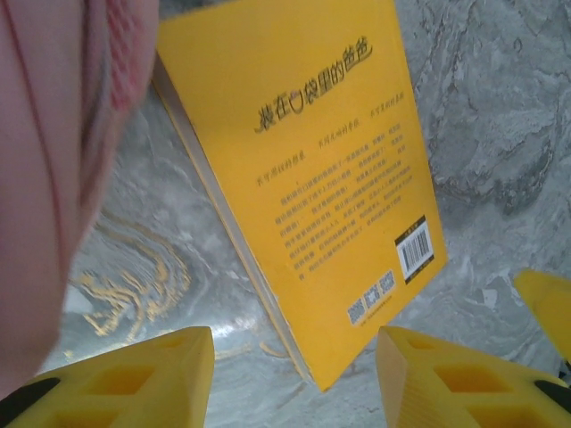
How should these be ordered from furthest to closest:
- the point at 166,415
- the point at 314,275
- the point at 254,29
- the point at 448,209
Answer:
the point at 448,209 > the point at 314,275 > the point at 254,29 > the point at 166,415

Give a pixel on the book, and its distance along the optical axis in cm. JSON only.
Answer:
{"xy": [312, 178], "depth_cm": 17.6}

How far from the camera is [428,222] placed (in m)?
0.239

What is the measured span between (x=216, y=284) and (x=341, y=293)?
0.235ft

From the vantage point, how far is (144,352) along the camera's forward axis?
0.075 metres

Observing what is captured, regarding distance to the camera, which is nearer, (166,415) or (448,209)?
(166,415)

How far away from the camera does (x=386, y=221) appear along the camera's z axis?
0.214 metres

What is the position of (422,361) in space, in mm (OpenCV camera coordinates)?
(28, 30, 71)

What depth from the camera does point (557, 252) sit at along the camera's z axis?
413 millimetres

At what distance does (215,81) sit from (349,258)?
119 millimetres

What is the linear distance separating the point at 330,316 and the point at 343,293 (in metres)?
0.015

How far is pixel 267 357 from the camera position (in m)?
0.204

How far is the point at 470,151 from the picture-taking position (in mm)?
286

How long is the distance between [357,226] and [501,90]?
202 mm

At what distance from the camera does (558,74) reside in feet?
1.098

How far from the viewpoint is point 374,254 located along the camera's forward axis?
8.36 inches

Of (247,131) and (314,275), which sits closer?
(247,131)

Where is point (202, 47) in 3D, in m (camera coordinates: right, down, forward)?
(-0.032, -0.066, 0.138)
